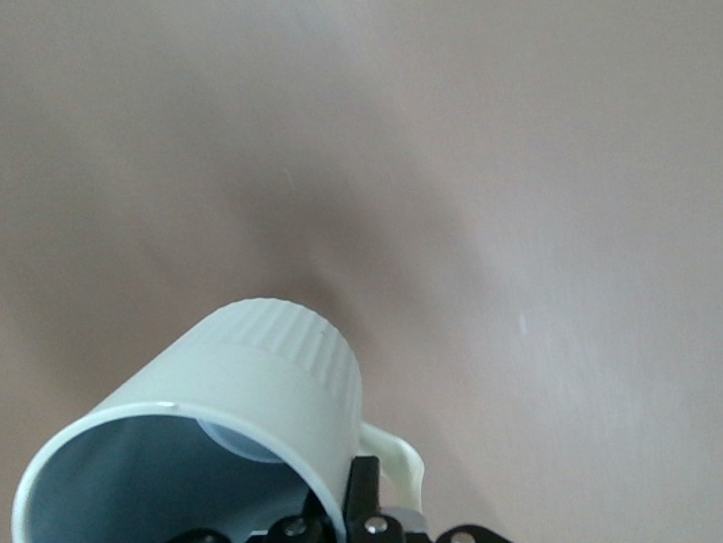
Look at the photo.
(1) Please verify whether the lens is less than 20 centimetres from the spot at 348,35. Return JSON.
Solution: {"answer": false}
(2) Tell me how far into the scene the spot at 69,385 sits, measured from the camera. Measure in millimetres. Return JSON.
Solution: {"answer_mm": 368}
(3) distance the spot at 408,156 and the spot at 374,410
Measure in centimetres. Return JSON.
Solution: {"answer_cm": 16.0}
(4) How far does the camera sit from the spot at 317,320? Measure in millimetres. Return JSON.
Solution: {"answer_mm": 190}
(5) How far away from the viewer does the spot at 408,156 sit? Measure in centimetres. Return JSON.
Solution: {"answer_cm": 31.9}
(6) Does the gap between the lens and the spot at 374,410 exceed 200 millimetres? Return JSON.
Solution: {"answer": true}
